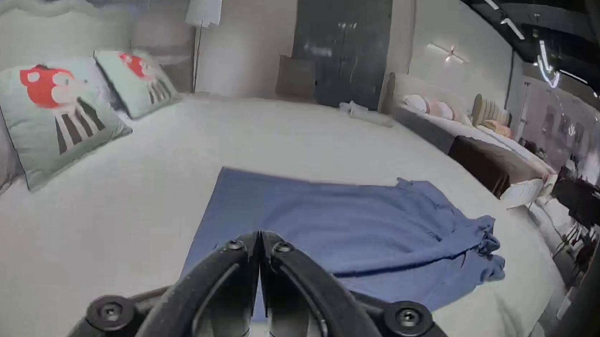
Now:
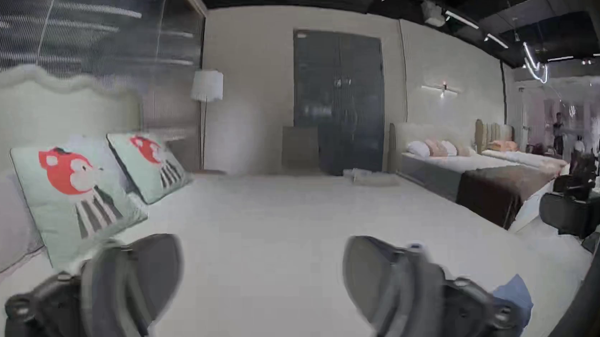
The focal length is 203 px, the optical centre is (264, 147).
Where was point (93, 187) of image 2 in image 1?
[76, 99]
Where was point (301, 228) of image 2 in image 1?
[295, 146]
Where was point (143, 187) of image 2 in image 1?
[129, 101]
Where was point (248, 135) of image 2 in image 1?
[243, 64]
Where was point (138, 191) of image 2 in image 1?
[124, 106]
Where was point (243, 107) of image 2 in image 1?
[240, 36]
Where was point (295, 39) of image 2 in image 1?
out of view
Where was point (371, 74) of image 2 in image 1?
[378, 20]
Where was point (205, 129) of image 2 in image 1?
[198, 57]
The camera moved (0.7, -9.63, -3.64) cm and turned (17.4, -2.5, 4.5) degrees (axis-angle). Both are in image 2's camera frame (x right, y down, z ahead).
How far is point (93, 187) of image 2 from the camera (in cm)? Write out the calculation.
Match in image 1: (76, 99)
Lens distortion: too large to triangulate
Depth by eye ≈ 50.5 cm
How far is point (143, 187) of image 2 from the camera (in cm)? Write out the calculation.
Match in image 1: (129, 101)
Lens distortion: too large to triangulate
Depth by eye ≈ 82.4 cm
